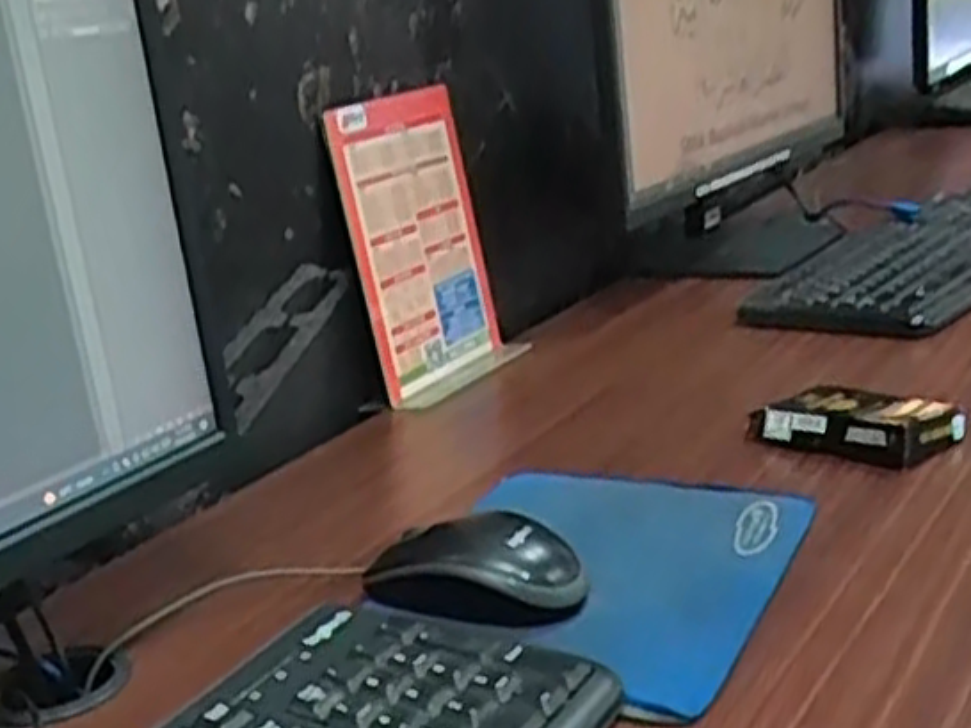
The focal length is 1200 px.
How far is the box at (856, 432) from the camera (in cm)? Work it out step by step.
Opposite edges: (752, 411), (962, 440)
Actual size ≈ 12.2 cm
Size in pixels = √((962 - 752)² + (440 - 411)²) = 212 px
Distance from the camera = focal length · actual size / size in pixels = 1200 · 12.2 / 212 = 69.1 cm
